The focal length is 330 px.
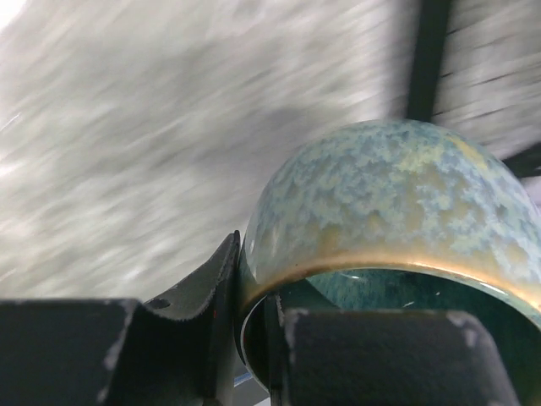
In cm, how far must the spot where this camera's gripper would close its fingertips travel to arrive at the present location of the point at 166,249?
11.8

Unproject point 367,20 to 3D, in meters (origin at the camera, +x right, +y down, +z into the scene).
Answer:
(0.079, -0.148, 0.263)

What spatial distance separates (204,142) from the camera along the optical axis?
22.7cm

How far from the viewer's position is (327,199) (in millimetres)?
91

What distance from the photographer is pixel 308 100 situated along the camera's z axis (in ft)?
0.859

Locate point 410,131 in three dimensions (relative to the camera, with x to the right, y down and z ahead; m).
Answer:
(0.045, -0.023, 0.105)

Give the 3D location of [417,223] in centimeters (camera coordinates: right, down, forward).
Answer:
(3.5, 0.4, 7.9)

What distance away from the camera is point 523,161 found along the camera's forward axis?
0.417 m

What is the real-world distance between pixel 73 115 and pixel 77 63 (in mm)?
27

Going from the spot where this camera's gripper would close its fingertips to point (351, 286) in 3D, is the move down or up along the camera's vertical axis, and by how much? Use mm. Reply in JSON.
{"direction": "down", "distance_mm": 22}

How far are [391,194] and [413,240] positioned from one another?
0.014 m

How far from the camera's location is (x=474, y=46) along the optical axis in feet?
1.038

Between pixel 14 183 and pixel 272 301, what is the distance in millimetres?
173

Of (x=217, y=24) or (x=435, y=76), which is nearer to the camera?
(x=217, y=24)

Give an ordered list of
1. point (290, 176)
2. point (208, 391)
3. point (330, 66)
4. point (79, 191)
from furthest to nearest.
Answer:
point (330, 66) → point (79, 191) → point (290, 176) → point (208, 391)

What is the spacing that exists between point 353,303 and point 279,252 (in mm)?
85

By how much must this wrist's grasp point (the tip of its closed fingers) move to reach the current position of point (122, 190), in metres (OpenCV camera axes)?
(-0.087, -0.027, 0.061)

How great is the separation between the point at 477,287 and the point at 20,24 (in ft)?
0.691

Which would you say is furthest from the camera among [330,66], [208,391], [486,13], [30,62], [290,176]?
[486,13]

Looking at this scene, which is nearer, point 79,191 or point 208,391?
point 208,391

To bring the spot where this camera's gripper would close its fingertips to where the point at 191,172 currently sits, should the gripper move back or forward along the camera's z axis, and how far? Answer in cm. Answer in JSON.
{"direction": "forward", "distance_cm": 8.2}

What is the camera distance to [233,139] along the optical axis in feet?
0.783

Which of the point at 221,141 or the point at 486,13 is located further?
the point at 486,13

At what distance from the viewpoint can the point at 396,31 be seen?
0.932 feet

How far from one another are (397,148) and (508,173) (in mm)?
37

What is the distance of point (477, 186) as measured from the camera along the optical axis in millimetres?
89

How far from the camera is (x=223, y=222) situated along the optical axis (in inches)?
10.32
